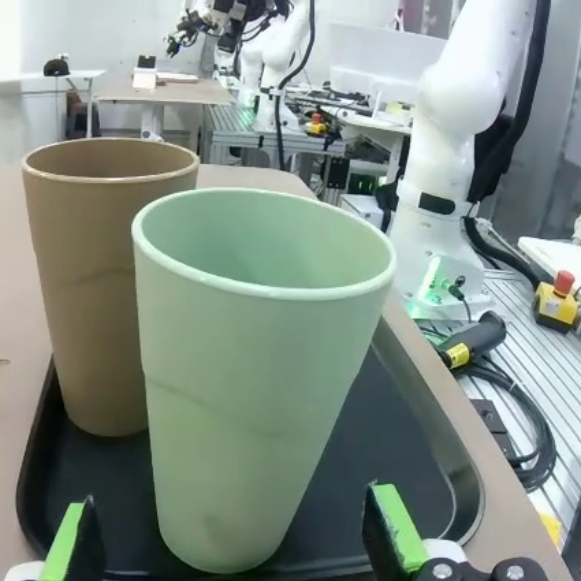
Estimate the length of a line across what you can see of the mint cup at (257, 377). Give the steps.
Physical span: about 7.1 cm
Edge pixels: (145, 386), (358, 370)
Apparent span = sqrt((358 - 145)^2 + (386 - 370)^2) = 214 px
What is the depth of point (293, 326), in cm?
12.8
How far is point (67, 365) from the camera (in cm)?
25.8
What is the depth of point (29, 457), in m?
0.25
